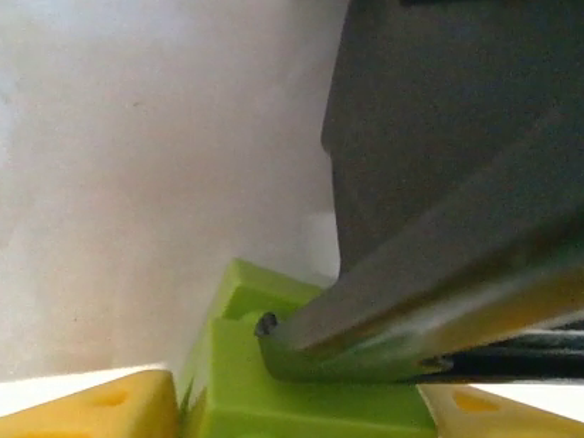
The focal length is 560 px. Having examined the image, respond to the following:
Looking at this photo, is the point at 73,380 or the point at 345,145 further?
the point at 73,380

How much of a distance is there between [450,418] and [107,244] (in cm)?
6.0

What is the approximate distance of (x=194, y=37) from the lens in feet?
0.281

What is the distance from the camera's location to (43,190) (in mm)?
89

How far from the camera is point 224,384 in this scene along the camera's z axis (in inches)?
2.82

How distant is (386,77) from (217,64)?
0.101ft

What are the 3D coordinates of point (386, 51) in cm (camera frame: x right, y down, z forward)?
(1.2, -2.1, 7.0)

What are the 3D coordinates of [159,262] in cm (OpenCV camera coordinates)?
(-2.3, 0.8, 9.7)

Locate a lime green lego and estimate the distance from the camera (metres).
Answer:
(298, 406), 0.071 metres

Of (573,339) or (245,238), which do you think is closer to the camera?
(573,339)

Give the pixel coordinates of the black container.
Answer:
[525, 65]

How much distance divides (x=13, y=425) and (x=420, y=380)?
5.3cm

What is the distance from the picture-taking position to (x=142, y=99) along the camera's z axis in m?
0.087

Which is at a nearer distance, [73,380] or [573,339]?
[573,339]

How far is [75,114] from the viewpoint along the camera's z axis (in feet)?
0.282

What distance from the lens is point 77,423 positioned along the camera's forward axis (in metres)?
0.073

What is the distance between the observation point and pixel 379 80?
7.0 centimetres

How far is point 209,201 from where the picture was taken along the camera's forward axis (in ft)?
0.311

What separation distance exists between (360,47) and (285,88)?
17 millimetres
